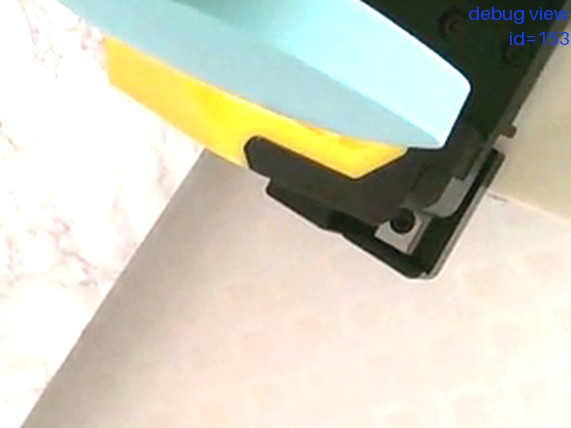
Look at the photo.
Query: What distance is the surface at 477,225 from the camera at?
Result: 71.0 centimeters.
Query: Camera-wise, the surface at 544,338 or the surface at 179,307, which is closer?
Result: The surface at 544,338.
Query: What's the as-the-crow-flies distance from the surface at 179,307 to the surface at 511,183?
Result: 60.2 centimeters.
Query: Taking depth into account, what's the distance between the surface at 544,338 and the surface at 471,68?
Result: 51.9 centimeters.
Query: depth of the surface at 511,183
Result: 18.6 centimeters.
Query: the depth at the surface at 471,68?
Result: 17.3 centimeters.
